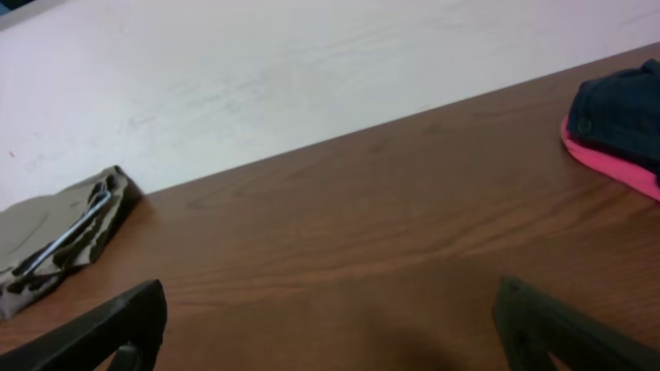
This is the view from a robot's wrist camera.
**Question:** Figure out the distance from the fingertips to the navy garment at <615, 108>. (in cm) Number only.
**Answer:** 33.9

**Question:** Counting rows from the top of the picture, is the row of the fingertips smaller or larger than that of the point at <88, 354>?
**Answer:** smaller

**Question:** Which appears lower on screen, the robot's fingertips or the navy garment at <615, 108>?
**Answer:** the robot's fingertips

